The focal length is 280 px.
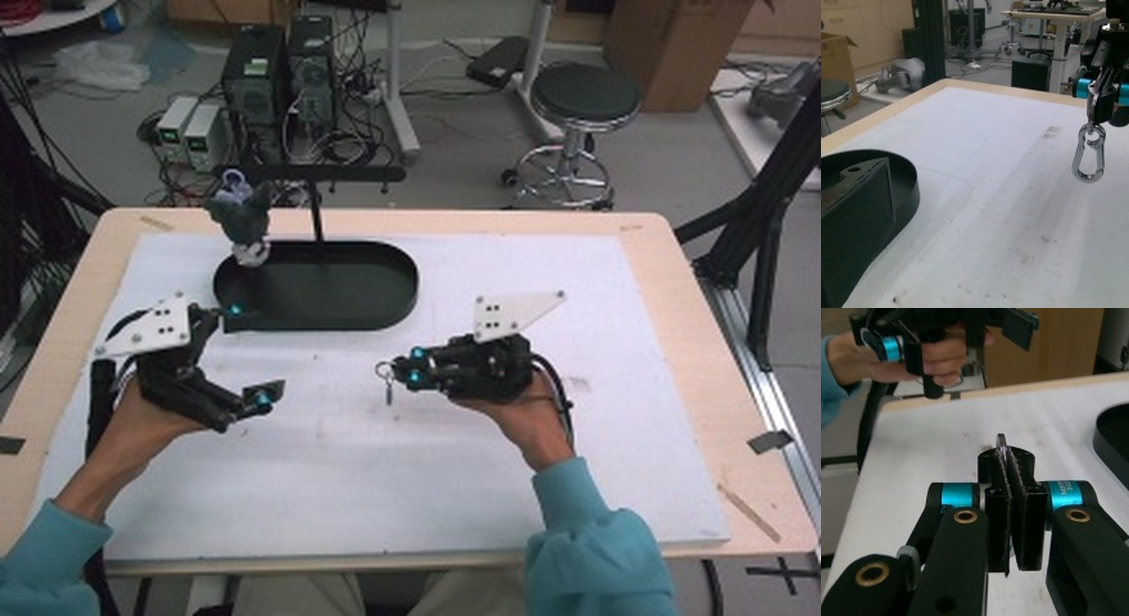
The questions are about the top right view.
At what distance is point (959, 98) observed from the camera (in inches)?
24.66

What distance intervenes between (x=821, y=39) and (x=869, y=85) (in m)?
0.664

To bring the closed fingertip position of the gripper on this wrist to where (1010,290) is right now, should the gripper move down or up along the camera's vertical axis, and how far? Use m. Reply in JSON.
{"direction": "down", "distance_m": 0.108}

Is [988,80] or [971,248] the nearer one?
[971,248]

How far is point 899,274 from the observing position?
0.829 ft

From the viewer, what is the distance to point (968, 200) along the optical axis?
33.3 centimetres

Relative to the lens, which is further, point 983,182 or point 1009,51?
point 1009,51

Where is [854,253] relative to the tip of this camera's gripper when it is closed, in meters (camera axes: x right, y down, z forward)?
(-0.049, 0.017, -0.041)

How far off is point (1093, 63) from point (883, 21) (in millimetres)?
3266

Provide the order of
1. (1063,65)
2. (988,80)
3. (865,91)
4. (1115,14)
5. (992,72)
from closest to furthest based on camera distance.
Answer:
(1115,14) → (1063,65) → (865,91) → (988,80) → (992,72)

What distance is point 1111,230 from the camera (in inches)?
11.16

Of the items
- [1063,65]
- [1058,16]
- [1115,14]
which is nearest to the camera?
[1115,14]

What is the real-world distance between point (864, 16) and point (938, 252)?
310.3 cm

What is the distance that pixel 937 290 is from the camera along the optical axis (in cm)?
23.7

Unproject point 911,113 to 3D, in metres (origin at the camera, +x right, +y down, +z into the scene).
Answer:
(-0.122, -0.079, 0.555)

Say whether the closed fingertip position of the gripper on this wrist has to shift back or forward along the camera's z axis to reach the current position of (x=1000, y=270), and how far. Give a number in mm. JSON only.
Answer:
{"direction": "forward", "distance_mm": 138}

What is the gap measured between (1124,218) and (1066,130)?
0.218 m

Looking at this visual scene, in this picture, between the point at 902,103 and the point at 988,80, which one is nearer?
the point at 902,103

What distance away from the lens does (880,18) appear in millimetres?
2977

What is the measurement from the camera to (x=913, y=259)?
26.5 cm

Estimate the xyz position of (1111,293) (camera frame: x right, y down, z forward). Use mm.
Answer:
(116, 118, 225)

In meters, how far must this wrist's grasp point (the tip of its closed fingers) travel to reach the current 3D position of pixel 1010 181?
0.251

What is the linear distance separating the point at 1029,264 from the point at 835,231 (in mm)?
222

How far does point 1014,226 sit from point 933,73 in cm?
132.2

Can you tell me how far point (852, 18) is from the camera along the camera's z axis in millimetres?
2715

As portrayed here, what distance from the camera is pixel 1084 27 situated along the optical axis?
8.171 ft

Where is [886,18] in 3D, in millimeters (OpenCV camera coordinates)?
(-931, -1447, 3048)
